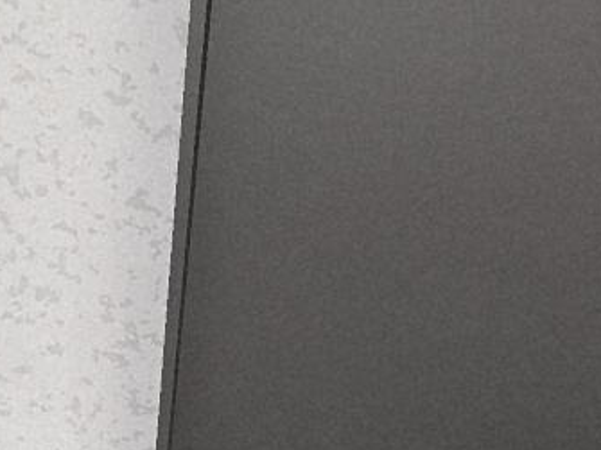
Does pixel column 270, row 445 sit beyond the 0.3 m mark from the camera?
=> No
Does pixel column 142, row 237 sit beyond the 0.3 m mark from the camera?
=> No
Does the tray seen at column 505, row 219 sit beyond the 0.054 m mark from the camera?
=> Yes
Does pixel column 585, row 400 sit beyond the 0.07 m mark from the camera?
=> Yes
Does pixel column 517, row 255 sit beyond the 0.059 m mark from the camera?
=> Yes
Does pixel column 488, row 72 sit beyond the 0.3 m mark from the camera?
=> No
